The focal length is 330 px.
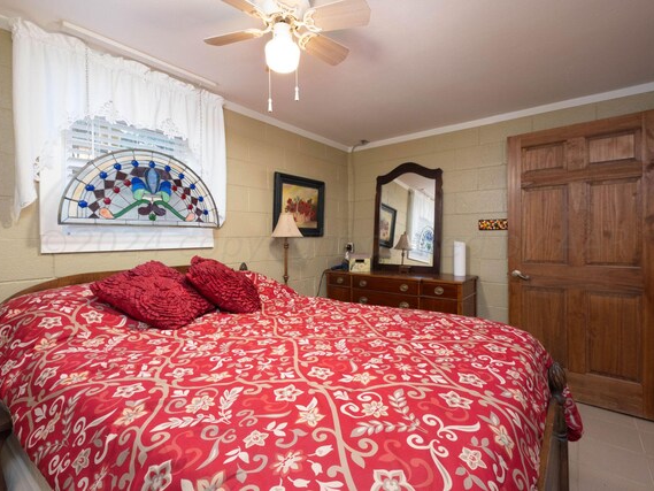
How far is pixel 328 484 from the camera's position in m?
0.58

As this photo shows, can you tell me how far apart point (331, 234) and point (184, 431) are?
3127 millimetres

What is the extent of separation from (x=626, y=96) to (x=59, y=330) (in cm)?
383

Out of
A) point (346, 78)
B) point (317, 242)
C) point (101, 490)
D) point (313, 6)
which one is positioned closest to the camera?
point (101, 490)

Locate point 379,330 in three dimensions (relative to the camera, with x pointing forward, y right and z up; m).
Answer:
(1.56, 0.25, -0.40)

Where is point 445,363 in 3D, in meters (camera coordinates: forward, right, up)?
(1.10, 0.40, -0.40)

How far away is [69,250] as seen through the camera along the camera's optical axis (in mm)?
1930

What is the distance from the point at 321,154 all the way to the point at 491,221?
189 cm

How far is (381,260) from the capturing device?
145 inches

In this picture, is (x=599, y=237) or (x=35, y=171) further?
(x=599, y=237)

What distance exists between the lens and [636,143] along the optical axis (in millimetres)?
2299

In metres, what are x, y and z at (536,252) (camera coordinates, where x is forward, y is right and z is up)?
(2.68, 1.73, -0.06)

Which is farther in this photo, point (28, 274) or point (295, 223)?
point (295, 223)

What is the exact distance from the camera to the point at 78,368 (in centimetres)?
112

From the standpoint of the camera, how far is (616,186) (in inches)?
93.6

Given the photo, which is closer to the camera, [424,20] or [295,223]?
[424,20]

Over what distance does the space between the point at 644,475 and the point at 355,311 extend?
70.4 inches

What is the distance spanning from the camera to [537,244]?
268 centimetres

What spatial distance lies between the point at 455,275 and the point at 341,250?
1.36 metres

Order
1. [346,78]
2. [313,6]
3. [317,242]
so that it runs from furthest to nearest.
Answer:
[317,242], [346,78], [313,6]

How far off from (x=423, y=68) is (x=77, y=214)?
2.34 m

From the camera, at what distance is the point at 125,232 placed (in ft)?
7.07

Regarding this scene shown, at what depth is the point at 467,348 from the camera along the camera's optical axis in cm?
125
